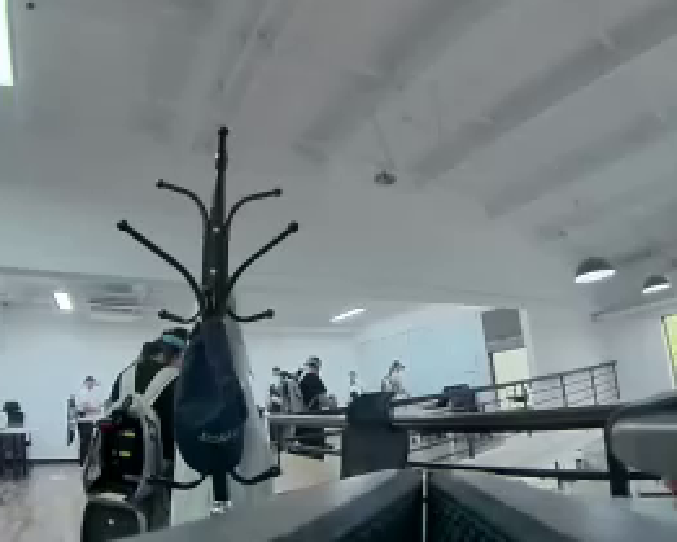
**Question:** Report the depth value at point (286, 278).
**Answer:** 3.88 meters or so.

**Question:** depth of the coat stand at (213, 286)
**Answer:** Around 0.81 meters.

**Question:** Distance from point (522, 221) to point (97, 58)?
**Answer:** It's about 5.04 meters.

